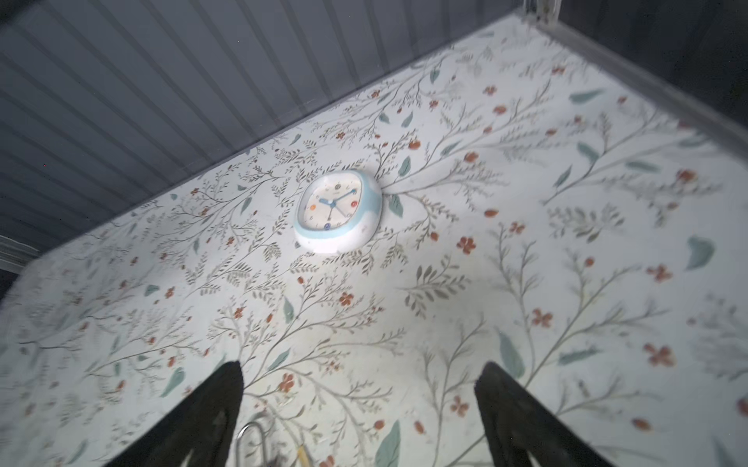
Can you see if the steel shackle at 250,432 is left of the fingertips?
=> yes
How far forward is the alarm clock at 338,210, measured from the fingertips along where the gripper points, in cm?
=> 20.9 cm
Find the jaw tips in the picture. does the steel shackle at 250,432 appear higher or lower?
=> lower
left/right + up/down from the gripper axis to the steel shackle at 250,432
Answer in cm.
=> 9.8 cm left and 17.5 cm down
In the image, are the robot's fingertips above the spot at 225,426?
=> yes
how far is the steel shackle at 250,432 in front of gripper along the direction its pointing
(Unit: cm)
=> 7.3 cm
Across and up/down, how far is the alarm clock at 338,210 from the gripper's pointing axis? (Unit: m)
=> 0.022 m left and 0.029 m down
